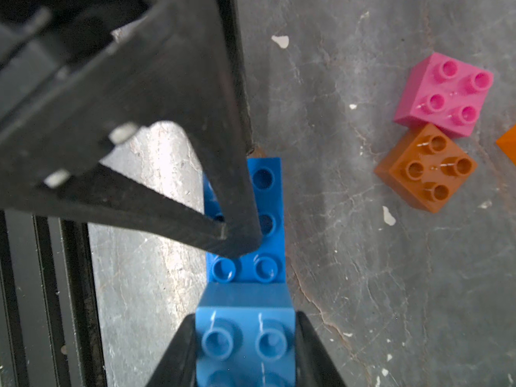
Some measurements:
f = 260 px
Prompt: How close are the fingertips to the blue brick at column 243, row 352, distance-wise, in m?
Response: 0.016

